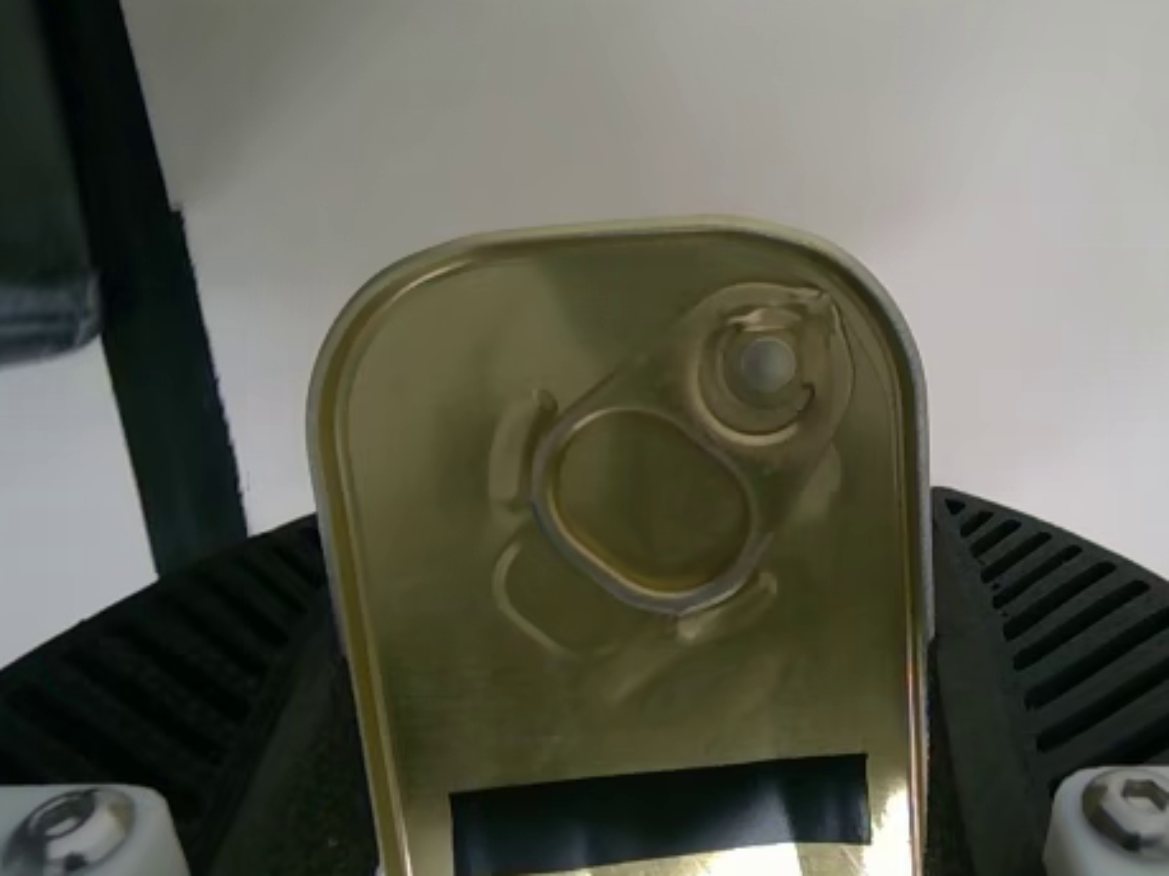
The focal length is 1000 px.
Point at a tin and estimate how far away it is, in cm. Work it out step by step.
Pixel: (660, 706)
Opposite edges: (348, 649), (924, 639)
Size in the image = sqrt((924 - 348)^2 + (649 - 639)^2) = 576 px
Actual size: about 5.2 cm
Depth = focal length * actual size / size in the image = 1000 * 5.2 / 576 = 9.0 cm
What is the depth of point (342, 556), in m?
0.088
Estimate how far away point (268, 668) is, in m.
0.086
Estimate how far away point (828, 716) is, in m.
0.093
